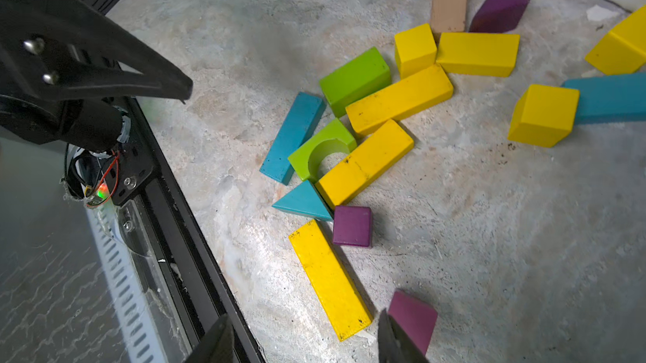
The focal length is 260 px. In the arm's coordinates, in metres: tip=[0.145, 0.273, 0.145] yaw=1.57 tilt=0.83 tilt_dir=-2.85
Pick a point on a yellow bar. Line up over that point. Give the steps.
Yellow bar: pixel (345, 308)
Going straight down, the gripper lands at: (348, 299)
Gap right in the image ≈ -0.004 m
Gap up in the image ≈ -0.006 m
Image right, in the arm's axes = (cos(yaw), sin(yaw)) = (cos(1.57), sin(1.57)) = (0.001, 1.000)
Image up, in the arm's axes = (-sin(yaw), cos(yaw)) = (-1.000, 0.001)
Move = gap right × image right + gap up × image up = -0.004 × (0.001, 1.000) + (-0.006) × (-1.000, 0.001) = (0.006, -0.004) m
Target = tip + move = (0.145, 0.273) + (0.006, -0.004) = (0.151, 0.269) m
Distance to move = √(0.006² + (-0.004)²) = 0.007 m
Already lined up (within 0.02 m)? 0.007 < 0.02, so yes
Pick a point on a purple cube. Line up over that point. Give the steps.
Purple cube: pixel (352, 218)
Going straight down, the gripper lands at: (348, 299)
Gap right in the image ≈ 0.009 m
Gap up in the image ≈ 0.059 m
Image right, in the arm's axes = (cos(yaw), sin(yaw)) = (cos(1.57), sin(1.57)) = (0.001, 1.000)
Image up, in the arm's axes = (-sin(yaw), cos(yaw)) = (-1.000, 0.001)
Move = gap right × image right + gap up × image up = 0.009 × (0.001, 1.000) + 0.059 × (-1.000, 0.001) = (-0.059, 0.009) m
Target = tip + move = (0.145, 0.273) + (-0.059, 0.009) = (0.086, 0.282) m
Distance to move = √((-0.059)² + 0.009²) = 0.060 m
Already lined up (within 0.02 m)? 0.060 ≥ 0.02, so no
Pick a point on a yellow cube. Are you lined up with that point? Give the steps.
Yellow cube: pixel (541, 123)
Going straight down, the gripper lands at: (348, 299)
Gap right in the image ≈ 0.150 m
Gap up in the image ≈ 0.118 m
Image right, in the arm's axes = (cos(yaw), sin(yaw)) = (cos(1.57), sin(1.57)) = (0.001, 1.000)
Image up, in the arm's axes = (-sin(yaw), cos(yaw)) = (-1.000, 0.001)
Move = gap right × image right + gap up × image up = 0.150 × (0.001, 1.000) + 0.118 × (-1.000, 0.001) = (-0.118, 0.150) m
Target = tip + move = (0.145, 0.273) + (-0.118, 0.150) = (0.027, 0.423) m
Distance to move = √((-0.118)² + 0.150²) = 0.191 m
Lined up (within 0.02 m)? 0.191 ≥ 0.02, so no
